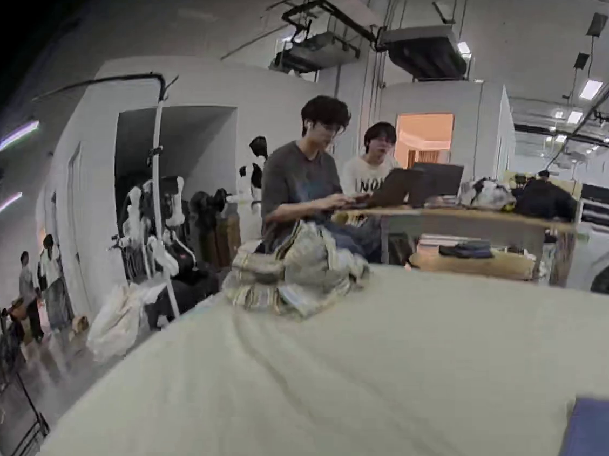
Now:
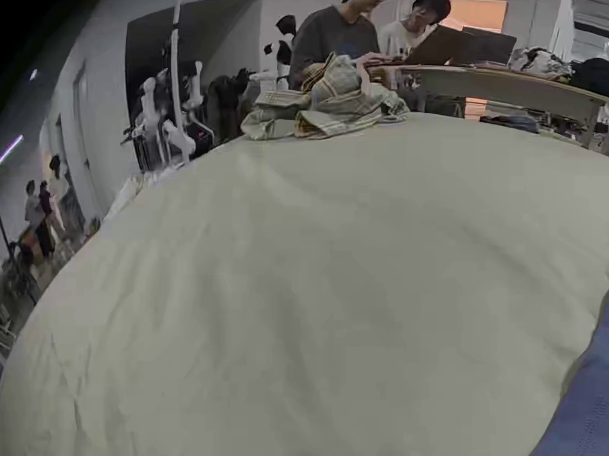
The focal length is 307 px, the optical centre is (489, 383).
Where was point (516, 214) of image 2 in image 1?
[474, 426]
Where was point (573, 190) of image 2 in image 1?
[522, 370]
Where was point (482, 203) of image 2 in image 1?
[446, 418]
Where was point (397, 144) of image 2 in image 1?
[366, 330]
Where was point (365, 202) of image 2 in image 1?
[350, 428]
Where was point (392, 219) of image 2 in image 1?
[376, 451]
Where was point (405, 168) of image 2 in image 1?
[377, 373]
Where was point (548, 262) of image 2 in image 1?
out of view
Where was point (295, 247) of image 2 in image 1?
out of view
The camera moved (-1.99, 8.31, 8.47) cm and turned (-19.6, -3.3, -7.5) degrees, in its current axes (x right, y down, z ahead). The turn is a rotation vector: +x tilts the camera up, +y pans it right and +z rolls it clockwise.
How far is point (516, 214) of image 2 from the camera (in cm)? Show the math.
In image 1: (474, 426)
Lens distortion: too large to triangulate
Depth ≈ 25.0 cm
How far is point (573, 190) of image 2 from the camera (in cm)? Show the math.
In image 1: (522, 370)
Lens distortion: too large to triangulate
Depth ≈ 33.0 cm
